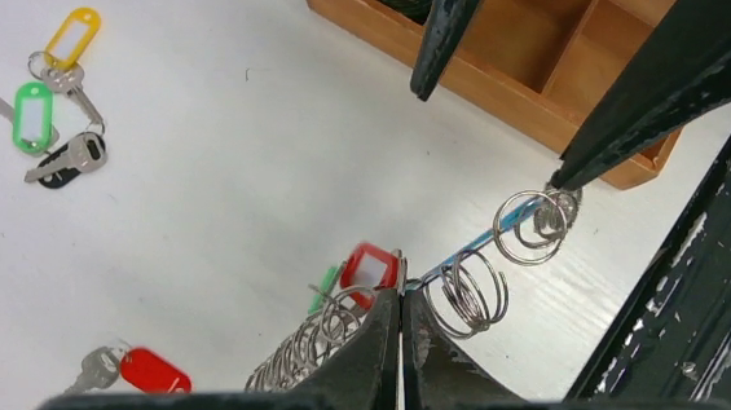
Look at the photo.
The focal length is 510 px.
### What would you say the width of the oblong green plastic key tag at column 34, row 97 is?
0.023 m

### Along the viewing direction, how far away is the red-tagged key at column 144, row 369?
0.321 m

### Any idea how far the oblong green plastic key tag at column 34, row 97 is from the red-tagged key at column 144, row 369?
0.198 m

